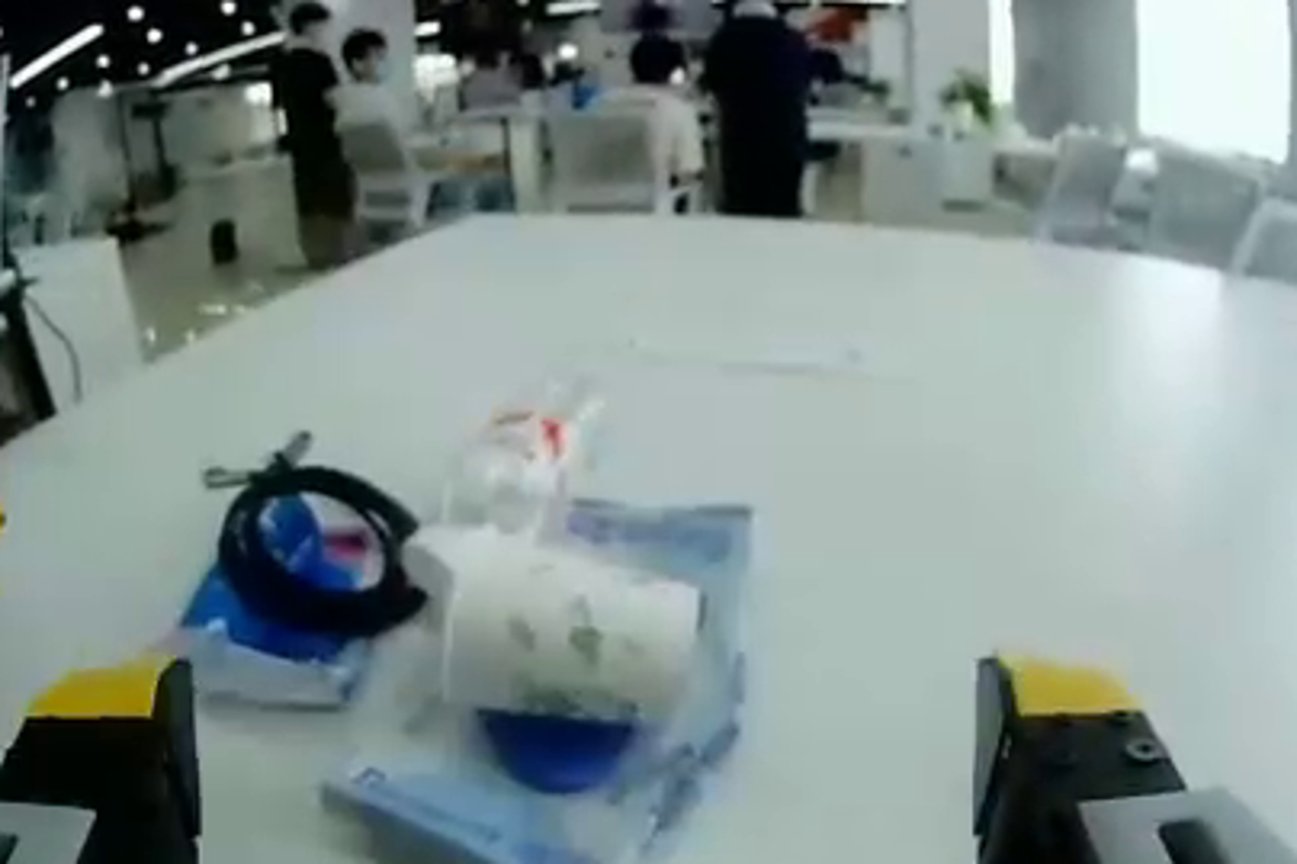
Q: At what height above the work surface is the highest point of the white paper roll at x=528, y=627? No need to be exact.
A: ~8cm
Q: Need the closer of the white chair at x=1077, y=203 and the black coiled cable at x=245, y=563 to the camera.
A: the black coiled cable
